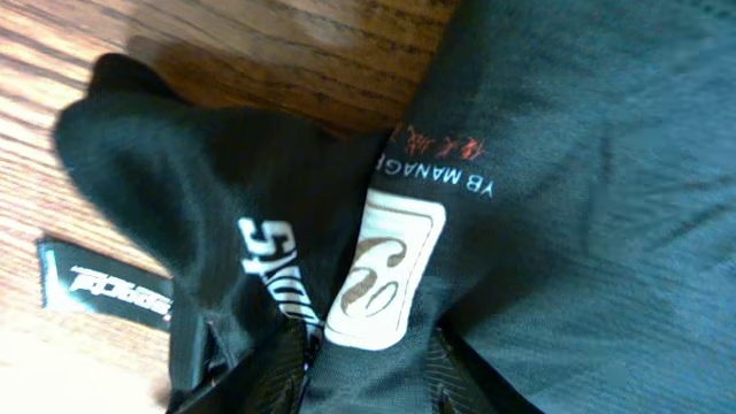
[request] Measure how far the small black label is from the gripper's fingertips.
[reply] 0.096 metres
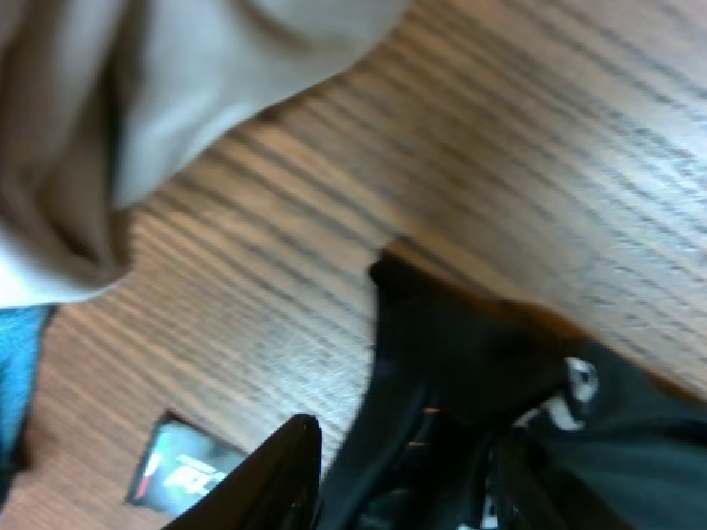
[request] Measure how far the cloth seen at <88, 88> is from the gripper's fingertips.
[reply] 0.077 metres
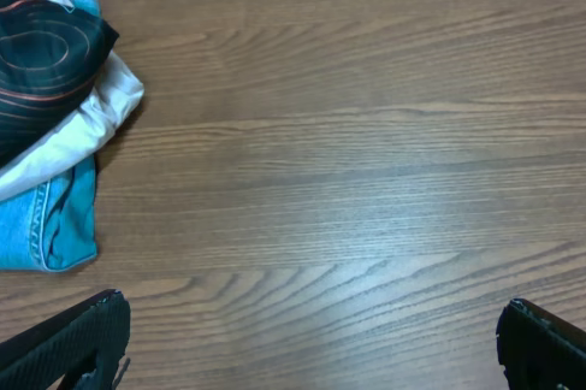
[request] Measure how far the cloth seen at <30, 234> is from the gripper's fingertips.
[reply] 0.345 metres
